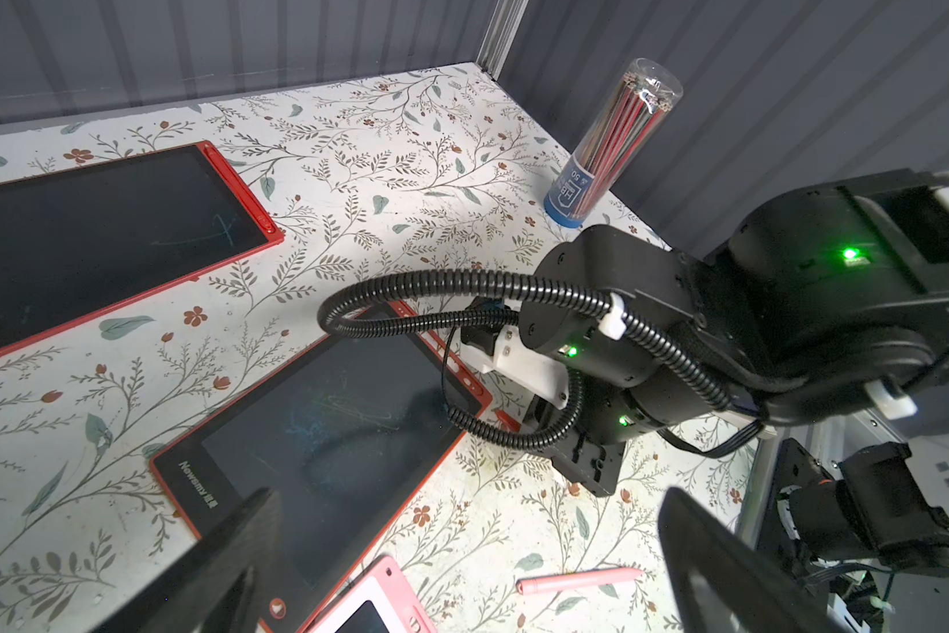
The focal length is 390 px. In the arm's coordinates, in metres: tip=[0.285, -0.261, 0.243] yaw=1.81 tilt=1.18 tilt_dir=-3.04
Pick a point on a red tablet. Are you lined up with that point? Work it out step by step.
Red tablet: pixel (39, 252)
Going straight down, the gripper lands at: (358, 580)
Gap right in the picture: about -0.277 m
Gap up in the picture: about 0.186 m
Picture right, in the arm's axes = (cos(yaw), sin(yaw)) = (cos(1.81), sin(1.81)) = (-0.237, 0.972)
Picture up, in the arm's axes = (-sin(yaw), cos(yaw)) = (-0.972, -0.237)
Move = gap right * picture right + gap up * picture up = -0.277 * (-0.237, 0.972) + 0.186 * (-0.972, -0.237) = (-0.115, -0.313) m
Goal = tip + move = (0.285, -0.261) + (-0.115, -0.313) = (0.170, -0.574) m
Distance to move = sqrt((-0.115)^2 + (-0.313)^2) = 0.333 m
Lined up (within 0.02 m)? 0.333 >= 0.02, so no
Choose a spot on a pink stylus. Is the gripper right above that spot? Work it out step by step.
Pink stylus: pixel (592, 579)
Going straight down, the gripper lands at: (358, 580)
Gap right in the picture: about 0.188 m
Gap up in the picture: about 0.006 m
Picture right, in the arm's axes = (cos(yaw), sin(yaw)) = (cos(1.81), sin(1.81)) = (-0.237, 0.972)
Picture up, in the arm's axes = (-sin(yaw), cos(yaw)) = (-0.972, -0.237)
Move = gap right * picture right + gap up * picture up = 0.188 * (-0.237, 0.972) + 0.006 * (-0.972, -0.237) = (-0.050, 0.181) m
Goal = tip + move = (0.285, -0.261) + (-0.050, 0.181) = (0.235, -0.080) m
Distance to move = sqrt((-0.050)^2 + 0.181^2) = 0.188 m
Lined up (within 0.02 m)? 0.188 >= 0.02, so no
